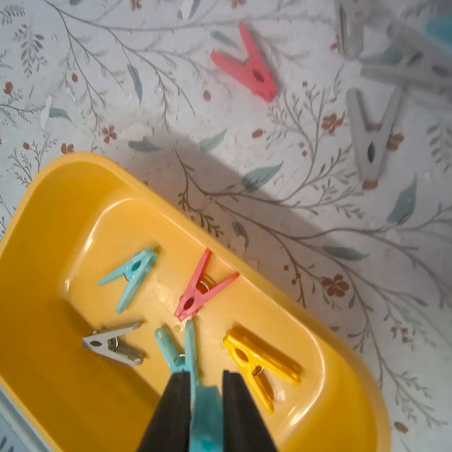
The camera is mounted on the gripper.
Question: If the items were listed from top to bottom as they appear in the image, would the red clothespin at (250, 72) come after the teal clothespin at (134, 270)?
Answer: No.

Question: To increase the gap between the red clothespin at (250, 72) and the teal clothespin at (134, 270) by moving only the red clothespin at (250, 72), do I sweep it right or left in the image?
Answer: Right.

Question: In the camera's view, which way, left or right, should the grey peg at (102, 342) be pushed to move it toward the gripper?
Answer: Right.

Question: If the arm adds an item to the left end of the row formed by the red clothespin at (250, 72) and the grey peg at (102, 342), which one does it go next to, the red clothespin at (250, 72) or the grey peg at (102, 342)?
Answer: The grey peg.

